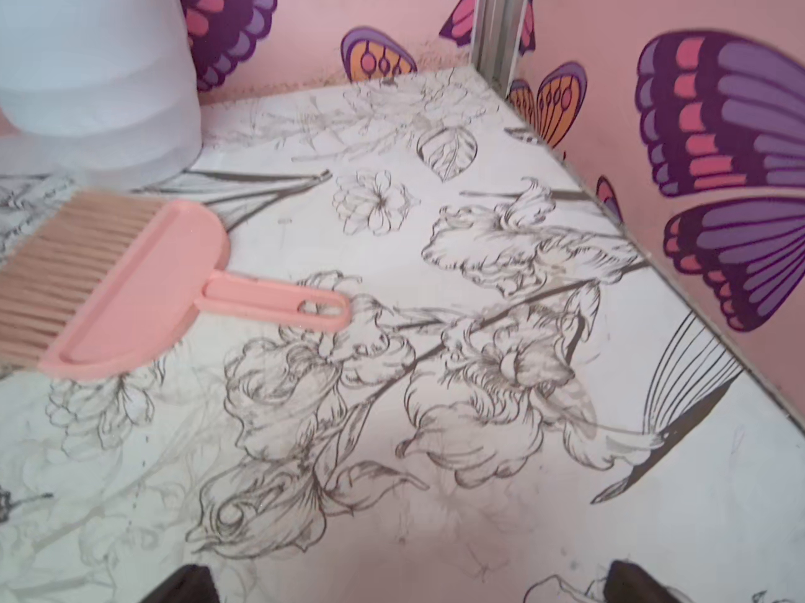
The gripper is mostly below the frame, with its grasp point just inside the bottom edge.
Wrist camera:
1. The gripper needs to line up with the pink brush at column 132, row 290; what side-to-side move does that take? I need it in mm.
Just about 147mm to the left.
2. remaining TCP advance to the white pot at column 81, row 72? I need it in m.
Approx. 0.19m.
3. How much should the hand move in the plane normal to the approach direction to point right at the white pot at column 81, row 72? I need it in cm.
Shift 17cm to the left and 11cm up.
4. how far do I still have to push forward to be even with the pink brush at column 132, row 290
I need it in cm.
Approx. 15cm.
